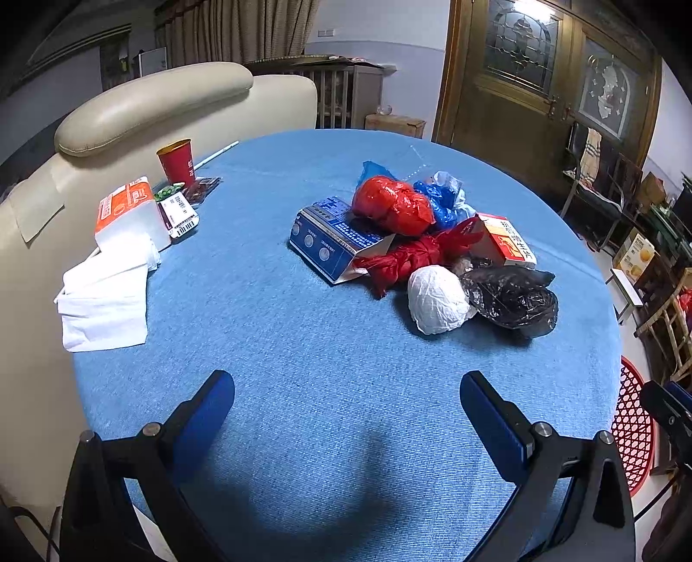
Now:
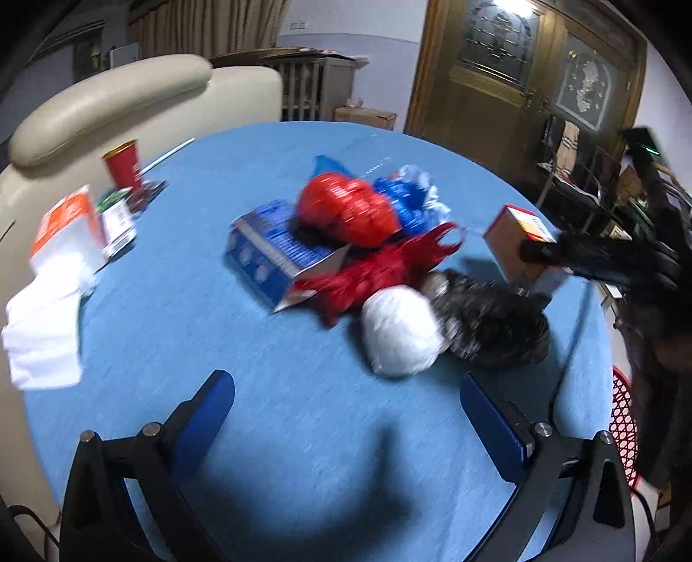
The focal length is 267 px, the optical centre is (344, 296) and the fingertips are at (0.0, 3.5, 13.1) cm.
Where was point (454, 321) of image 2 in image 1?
[479, 291]
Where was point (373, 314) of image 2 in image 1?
[416, 285]
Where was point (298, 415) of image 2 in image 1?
[353, 366]
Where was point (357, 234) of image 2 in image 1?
[403, 224]
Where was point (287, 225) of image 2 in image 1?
[344, 217]
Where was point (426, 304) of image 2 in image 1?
[456, 279]
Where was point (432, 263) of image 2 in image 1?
[460, 251]
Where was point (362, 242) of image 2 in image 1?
[406, 231]
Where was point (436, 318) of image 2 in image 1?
[464, 289]
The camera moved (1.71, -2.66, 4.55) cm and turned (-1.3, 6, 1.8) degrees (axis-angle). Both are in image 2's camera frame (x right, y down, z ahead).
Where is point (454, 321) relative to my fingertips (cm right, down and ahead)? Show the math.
Match in image 1: (479, 291)
Lens distortion: too large to triangulate
Estimated depth ≈ 16.2 cm
Right of the camera ≈ 7.1 cm
Down from the camera ≈ 1.6 cm
Offset = (right, down, depth) − fingertips = (7.1, 1.6, 16.2) − (0.0, 3.5, 13.1) = (7.1, -1.9, 3.1) cm
Between the fingers? no
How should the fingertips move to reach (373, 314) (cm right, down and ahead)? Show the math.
Match in image 1: (416, 285)
Lens distortion: small
Corrected for the turn = (416, 285) rotated by (1.3, -6, -1.8) degrees = (386, 277)
Shift in y = 277 − 314 = -37 px
Pixels from centre = 277 − 296 = -19 px
Depth = (focal length × move down − pixels from centre × move ahead) ÷ shift = (267 × (-2.66) − (-19) × 4.55) ÷ (-37) = (-710.22 − (-86.45)) ÷ (-37) = -623.77 ÷ (-37) = 16.9 cm
Right of the camera = (x − centre x) × depth ÷ focal length = (373 − 344) × 16.9 ÷ 267 = 1.8 cm
Down from the camera = (y − centre y) × depth ÷ focal length = (314 − 296) × 16.9 ÷ 267 = 1.1 cm
Offset = (right, down, depth) − fingertips = (1.8, 1.1, 16.9) − (0.0, 3.5, 13.1) = (1.8, -2.4, 3.8) cm
Between the fingers? no
